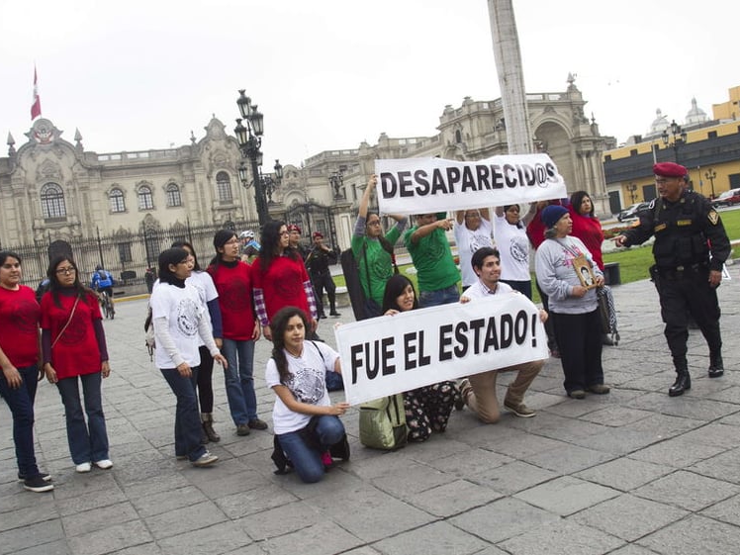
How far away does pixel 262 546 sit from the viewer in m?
3.74

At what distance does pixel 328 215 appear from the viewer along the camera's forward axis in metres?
36.0

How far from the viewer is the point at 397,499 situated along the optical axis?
4.21 metres

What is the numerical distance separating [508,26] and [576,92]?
57.3 metres

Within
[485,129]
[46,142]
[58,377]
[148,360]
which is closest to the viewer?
[58,377]

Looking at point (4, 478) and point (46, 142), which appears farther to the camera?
point (46, 142)

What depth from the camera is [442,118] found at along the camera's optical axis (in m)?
67.4

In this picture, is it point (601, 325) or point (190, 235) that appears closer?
point (601, 325)

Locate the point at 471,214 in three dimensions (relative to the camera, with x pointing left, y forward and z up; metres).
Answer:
(-1.05, 7.41, 0.66)

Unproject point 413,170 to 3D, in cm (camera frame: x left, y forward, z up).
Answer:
(-38, 628, 94)

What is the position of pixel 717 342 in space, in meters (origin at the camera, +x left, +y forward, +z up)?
(-2.88, 5.91, -0.54)

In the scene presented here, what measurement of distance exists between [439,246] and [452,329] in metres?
1.71

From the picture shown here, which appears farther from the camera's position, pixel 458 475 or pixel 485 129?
pixel 485 129

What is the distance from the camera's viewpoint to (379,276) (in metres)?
6.93

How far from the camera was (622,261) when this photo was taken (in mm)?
17920

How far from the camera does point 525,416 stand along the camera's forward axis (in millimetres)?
5579

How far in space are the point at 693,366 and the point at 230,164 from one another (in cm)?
5376

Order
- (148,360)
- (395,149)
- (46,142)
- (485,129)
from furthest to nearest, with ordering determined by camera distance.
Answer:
(395,149), (485,129), (46,142), (148,360)

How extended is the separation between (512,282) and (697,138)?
2920 inches

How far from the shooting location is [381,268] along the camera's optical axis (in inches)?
273

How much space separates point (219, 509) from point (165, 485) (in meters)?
0.83

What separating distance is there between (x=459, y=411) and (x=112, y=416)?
12.8 ft

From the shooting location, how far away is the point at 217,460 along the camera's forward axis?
17.9 feet
